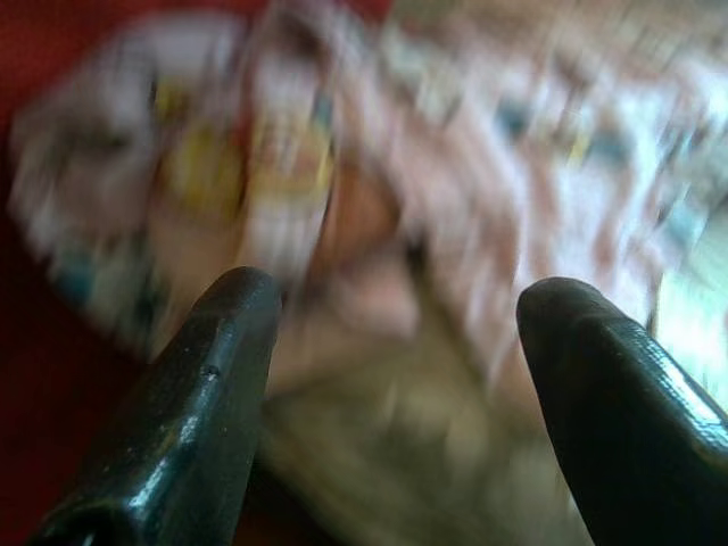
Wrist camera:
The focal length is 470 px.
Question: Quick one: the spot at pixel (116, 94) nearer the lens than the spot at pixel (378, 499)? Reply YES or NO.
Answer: YES

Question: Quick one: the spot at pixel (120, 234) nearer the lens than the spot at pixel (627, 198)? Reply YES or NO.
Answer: YES

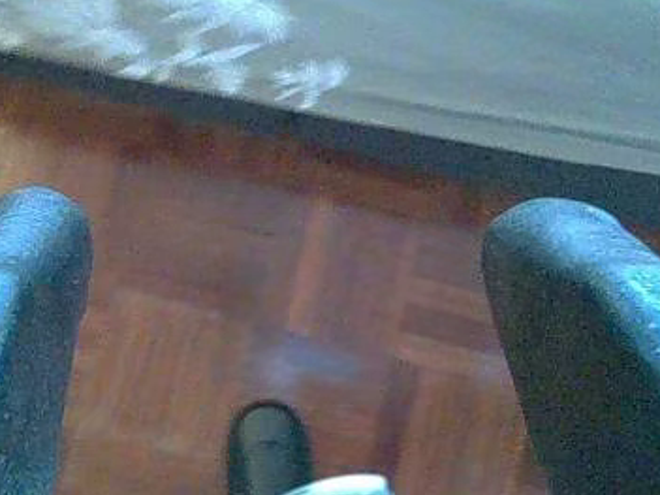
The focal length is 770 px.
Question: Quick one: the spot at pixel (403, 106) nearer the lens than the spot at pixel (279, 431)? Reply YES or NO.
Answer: YES

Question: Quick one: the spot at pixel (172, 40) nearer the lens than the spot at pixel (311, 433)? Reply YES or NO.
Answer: YES

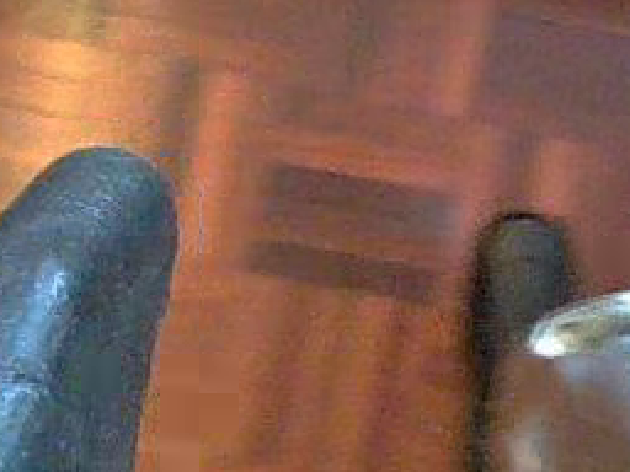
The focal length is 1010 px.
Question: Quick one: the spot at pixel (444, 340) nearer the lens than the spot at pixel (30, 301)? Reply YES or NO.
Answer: NO

